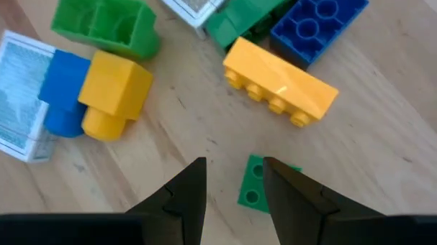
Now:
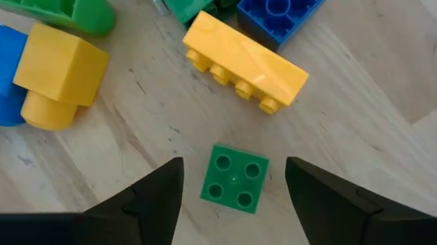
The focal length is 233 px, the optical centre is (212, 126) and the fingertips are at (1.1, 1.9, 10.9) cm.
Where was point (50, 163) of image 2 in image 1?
[100, 170]
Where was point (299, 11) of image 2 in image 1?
[327, 34]
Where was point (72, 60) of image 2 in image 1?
[127, 80]
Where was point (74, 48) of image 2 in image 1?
[129, 70]
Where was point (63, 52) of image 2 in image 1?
[119, 73]
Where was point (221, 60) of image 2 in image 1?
[257, 79]
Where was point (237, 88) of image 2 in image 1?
[272, 104]
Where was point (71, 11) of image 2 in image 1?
[129, 41]
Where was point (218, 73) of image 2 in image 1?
[255, 91]
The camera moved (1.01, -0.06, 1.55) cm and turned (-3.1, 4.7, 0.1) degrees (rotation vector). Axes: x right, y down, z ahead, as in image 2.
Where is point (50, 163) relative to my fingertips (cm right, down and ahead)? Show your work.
Match in image 1: (100, 170)
Lens distortion: small
Corrected for the turn = (100, 170) rotated by (3.1, -4.7, -0.1) degrees = (77, 159)
Disparity in x = 77 - 50 = 27 px
Pixels from centre = 77 - 212 = -135 px
Depth = (focal length * move right - pixels from centre * move ahead) / disparity = (233 * 1.01 - (-135) * 1.55) / 27 = (235.33 - (-209.25)) / 27 = 444.58 / 27 = 16.5 cm
Right of the camera = (x - centre x) * depth / focal length = (50 - 212) * 16.5 / 233 = -11.5 cm
Down from the camera = (y - centre y) * depth / focal length = (163 - 126) * 16.5 / 233 = 2.6 cm
From the fingertips = (right, down, depth) - fingertips = (-11.5, 2.6, 16.5) - (1.1, 1.9, 10.9) = (-12.6, 0.7, 5.6) cm
Between the fingers? no
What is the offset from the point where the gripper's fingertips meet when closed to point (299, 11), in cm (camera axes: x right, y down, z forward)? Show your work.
Match in image 1: (327, 34)
Lens distortion: small
Corrected for the turn = (327, 34) rotated by (3.1, -4.7, -0.1) degrees = (306, 23)
Disparity in y = 23 - 11 = 12 px
Pixels from centre = 23 - 126 = -103 px
Depth = (focal length * move down - pixels from centre * move ahead) / disparity = (233 * (-0.06) - (-103) * 1.55) / 12 = (-13.98 - (-159.65)) / 12 = 145.67 / 12 = 12.1 cm
Right of the camera = (x - centre x) * depth / focal length = (299 - 212) * 12.1 / 233 = 4.5 cm
Down from the camera = (y - centre y) * depth / focal length = (11 - 126) * 12.1 / 233 = -6.0 cm
From the fingertips = (right, down, depth) - fingertips = (4.5, -6.0, 12.1) - (1.1, 1.9, 10.9) = (3.4, -7.9, 1.2) cm
Between the fingers? no
